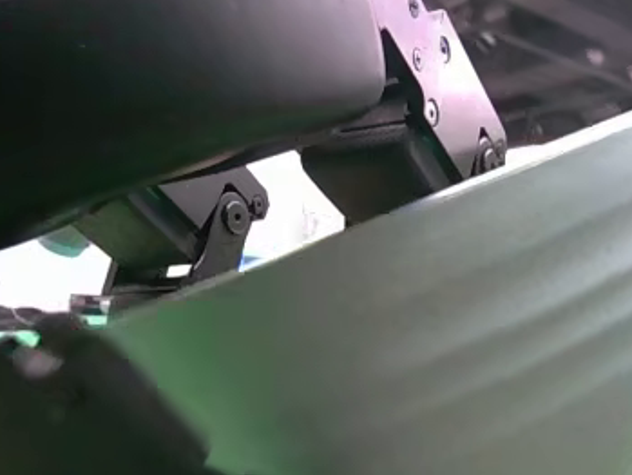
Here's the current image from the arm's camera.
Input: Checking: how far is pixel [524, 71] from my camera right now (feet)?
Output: Its depth is about 17.0 feet.
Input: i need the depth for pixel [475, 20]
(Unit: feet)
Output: It's roughly 15.5 feet from the lens.
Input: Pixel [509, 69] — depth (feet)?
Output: Depth: 17.1 feet.
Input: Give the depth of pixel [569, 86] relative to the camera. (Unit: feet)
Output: Roughly 17.2 feet from the viewpoint.
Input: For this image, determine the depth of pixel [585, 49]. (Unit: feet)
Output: Roughly 15.8 feet from the viewpoint.
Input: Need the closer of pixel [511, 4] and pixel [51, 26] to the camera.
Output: Pixel [51, 26] sits closer.
